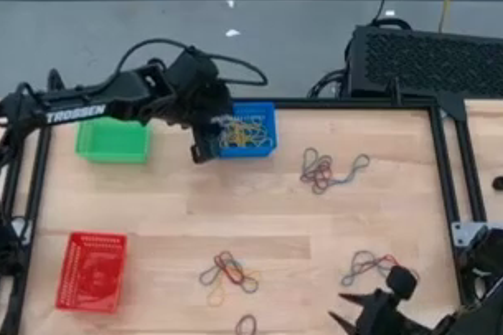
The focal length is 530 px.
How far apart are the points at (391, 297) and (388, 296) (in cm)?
1.9
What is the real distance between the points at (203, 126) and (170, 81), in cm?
15.0
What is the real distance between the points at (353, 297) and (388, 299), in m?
0.06
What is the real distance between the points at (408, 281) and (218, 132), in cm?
41.6
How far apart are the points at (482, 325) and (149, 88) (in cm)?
57.0
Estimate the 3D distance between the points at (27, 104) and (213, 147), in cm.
33.5
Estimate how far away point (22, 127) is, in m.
0.71
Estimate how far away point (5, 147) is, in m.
0.71
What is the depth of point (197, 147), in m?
0.95
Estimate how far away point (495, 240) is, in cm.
87.8
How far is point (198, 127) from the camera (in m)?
0.96
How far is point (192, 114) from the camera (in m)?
0.91
